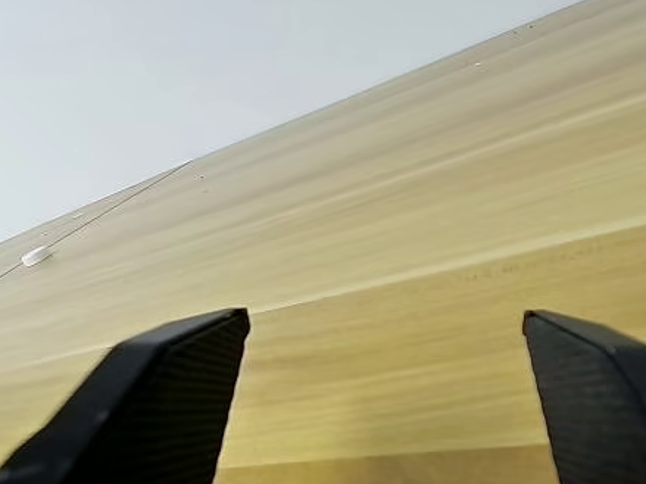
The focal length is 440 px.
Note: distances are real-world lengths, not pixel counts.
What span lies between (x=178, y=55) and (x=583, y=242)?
0.570 metres

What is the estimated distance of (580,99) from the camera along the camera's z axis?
0.862 ft

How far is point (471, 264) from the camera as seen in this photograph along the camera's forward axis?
6.82 inches

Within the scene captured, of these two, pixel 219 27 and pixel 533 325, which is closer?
pixel 533 325

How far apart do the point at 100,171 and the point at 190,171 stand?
171 millimetres

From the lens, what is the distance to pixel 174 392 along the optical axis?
0.238 ft

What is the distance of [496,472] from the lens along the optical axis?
0.098 metres

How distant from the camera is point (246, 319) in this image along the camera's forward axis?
10.1cm

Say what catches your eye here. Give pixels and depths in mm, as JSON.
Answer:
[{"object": "pale wall", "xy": [194, 5], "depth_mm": 561}]

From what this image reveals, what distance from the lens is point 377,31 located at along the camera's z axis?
528 mm

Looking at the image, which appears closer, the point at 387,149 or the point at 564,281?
the point at 564,281

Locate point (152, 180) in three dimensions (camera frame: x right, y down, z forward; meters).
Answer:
(-0.247, -0.089, 0.697)

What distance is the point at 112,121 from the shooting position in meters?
0.670

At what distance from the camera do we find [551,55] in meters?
0.355

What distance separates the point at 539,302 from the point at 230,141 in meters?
0.564

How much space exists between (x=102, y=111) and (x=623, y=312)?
69.6 centimetres

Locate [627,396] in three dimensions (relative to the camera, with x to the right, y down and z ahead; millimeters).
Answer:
(42, 21, 56)

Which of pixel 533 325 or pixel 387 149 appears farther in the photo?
pixel 387 149
